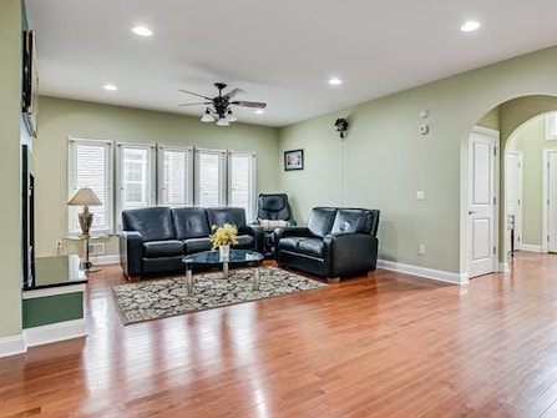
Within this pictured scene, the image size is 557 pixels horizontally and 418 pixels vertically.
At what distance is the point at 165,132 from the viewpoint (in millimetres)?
7040

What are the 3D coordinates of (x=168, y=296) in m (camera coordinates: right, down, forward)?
(-1.21, 0.98, 4.28)

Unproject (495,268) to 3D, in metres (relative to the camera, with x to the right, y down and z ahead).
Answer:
(3.30, 0.91, 5.17)

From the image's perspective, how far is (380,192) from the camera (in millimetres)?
5694

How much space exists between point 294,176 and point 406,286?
157 inches

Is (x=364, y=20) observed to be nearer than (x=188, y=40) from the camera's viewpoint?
Yes

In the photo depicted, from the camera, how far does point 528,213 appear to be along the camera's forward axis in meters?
7.06

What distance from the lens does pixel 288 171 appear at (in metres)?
8.07

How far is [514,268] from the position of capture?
543cm

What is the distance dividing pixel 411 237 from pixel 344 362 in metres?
3.09

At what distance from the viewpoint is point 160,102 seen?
6.36 meters

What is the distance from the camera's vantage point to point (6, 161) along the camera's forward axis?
2826mm

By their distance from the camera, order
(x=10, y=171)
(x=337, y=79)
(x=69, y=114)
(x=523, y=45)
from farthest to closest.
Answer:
(x=69, y=114), (x=337, y=79), (x=523, y=45), (x=10, y=171)

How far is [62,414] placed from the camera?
6.94 ft

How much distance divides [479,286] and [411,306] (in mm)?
1370

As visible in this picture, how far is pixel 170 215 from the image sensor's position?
6209 millimetres

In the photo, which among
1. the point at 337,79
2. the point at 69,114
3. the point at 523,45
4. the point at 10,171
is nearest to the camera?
the point at 10,171

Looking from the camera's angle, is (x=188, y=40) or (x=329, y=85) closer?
(x=188, y=40)

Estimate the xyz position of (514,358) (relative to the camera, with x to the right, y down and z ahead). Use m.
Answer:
(1.70, 1.08, 2.46)

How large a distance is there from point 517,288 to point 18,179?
5232mm

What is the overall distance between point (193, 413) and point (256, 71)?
3811mm

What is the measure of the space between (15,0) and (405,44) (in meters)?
3.32

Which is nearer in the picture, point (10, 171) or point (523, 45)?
point (10, 171)
